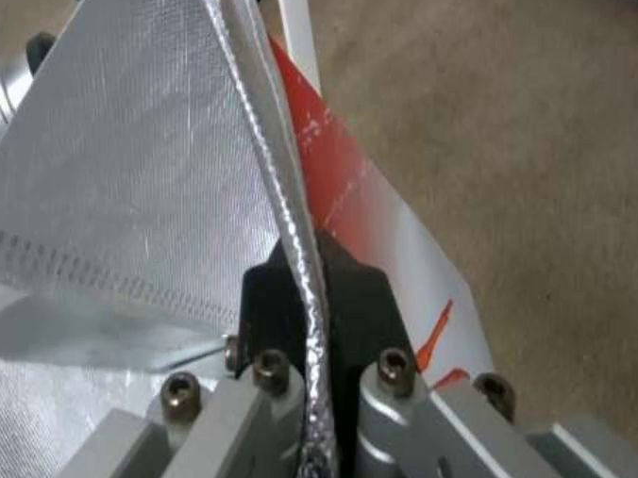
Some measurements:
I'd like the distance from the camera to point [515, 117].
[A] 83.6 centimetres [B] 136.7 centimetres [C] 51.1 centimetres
[A]
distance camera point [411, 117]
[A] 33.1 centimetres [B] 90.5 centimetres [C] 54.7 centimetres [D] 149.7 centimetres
[B]
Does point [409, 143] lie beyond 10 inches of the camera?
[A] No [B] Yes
[B]
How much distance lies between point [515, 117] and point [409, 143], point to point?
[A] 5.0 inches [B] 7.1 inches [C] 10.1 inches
[B]
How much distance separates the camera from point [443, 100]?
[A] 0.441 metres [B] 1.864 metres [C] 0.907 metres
[C]
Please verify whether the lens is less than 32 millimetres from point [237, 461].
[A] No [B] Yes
[A]
